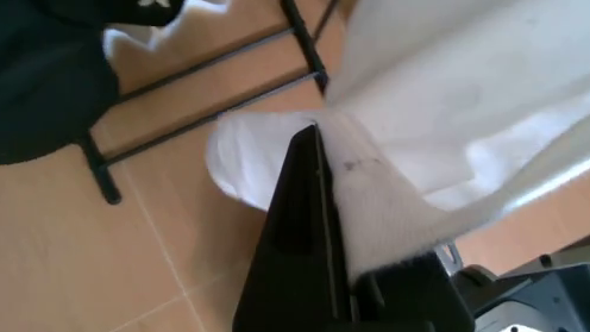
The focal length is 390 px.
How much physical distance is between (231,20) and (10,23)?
1.028m

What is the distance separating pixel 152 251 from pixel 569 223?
4.668 feet

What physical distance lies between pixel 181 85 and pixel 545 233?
1.338 m

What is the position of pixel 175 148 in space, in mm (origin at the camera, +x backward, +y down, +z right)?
(-1218, -57, -373)

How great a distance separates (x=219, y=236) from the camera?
4.022ft

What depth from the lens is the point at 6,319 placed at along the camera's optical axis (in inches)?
44.30

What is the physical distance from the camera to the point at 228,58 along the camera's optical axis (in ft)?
4.075

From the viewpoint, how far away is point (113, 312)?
1.167m

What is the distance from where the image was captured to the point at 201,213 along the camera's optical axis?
1.222m

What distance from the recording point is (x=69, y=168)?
3.839ft

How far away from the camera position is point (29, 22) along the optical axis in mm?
301

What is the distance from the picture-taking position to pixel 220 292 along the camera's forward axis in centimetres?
121.4

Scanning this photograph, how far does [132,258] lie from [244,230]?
34.2 centimetres

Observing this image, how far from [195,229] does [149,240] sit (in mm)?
141

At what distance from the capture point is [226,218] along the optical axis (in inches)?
48.54

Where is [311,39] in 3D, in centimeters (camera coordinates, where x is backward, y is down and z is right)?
(-126.0, -41.2, 5.1)

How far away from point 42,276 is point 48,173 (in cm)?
30.1

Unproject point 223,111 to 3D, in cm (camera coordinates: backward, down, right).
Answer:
(-122.6, -17.4, -22.7)
